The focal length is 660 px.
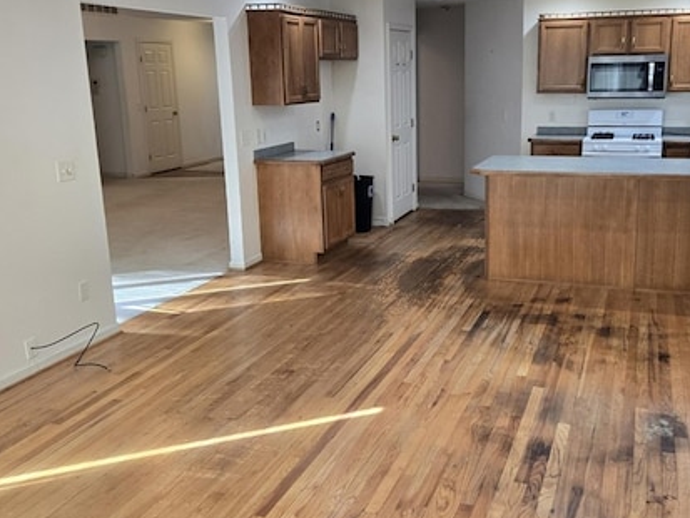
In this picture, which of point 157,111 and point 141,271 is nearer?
point 141,271

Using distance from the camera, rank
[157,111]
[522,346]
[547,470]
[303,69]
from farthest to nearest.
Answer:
[157,111] > [303,69] > [522,346] > [547,470]

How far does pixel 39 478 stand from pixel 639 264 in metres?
4.02

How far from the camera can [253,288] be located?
5346 mm

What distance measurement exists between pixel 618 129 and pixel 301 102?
358 centimetres

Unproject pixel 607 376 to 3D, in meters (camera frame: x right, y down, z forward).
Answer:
(1.43, 0.64, 3.51)

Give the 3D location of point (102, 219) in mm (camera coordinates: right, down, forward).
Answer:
(-1505, -254, 4308)

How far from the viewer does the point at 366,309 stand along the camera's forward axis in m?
4.74

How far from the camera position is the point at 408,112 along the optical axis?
299 inches

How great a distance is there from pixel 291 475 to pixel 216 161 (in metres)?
10.4

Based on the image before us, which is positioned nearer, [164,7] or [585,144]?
[164,7]

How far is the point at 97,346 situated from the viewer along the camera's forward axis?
14.2ft

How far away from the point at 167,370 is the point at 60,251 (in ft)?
3.05

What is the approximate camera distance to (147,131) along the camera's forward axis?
11.1m

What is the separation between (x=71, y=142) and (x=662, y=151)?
5.51 metres

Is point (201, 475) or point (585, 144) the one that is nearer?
point (201, 475)

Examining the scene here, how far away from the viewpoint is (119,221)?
8.02 m

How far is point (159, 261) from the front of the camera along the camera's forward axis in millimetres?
6330

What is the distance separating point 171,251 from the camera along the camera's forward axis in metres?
6.66

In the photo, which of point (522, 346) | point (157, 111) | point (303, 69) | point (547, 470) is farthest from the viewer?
point (157, 111)

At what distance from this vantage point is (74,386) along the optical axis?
149 inches

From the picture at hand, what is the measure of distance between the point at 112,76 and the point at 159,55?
3.19 feet

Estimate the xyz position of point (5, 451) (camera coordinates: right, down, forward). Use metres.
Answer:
(-1.51, 0.86, 3.19)
